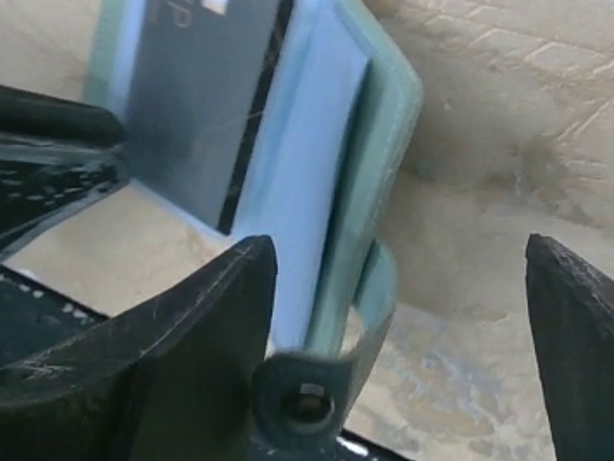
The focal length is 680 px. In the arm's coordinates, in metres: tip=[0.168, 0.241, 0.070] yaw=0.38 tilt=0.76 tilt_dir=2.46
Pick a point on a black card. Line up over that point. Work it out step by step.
Black card: at (214, 18)
Spot straight below the gripper: (483, 189)
Error right in the picture: about -0.081 m
Error up in the picture: about 0.050 m
Picture right, in the arm's axes = (cos(yaw), sin(yaw)) = (cos(0.38), sin(0.38)) = (0.929, 0.371)
Picture up, in the arm's axes = (-sin(yaw), cos(yaw)) = (-0.371, 0.929)
Move = error right * picture right + error up * picture up = -0.081 * (0.929, 0.371) + 0.050 * (-0.371, 0.929) = (-0.094, 0.016) m
Target = tip + move = (0.168, 0.241) + (-0.094, 0.016) = (0.074, 0.257) m
Length of the move = sqrt((-0.094)^2 + 0.016^2) = 0.095 m
Lined up before the move (within 0.02 m)? 0.095 >= 0.02, so no
